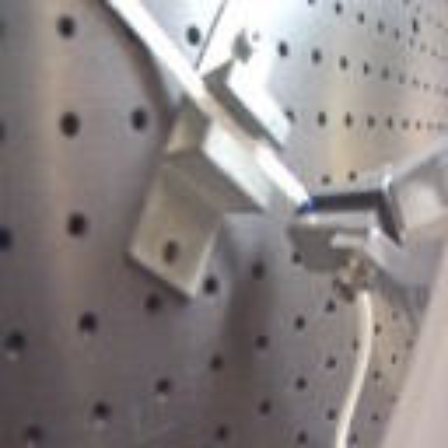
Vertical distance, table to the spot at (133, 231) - 0 millimeters.
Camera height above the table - 118 millimeters.
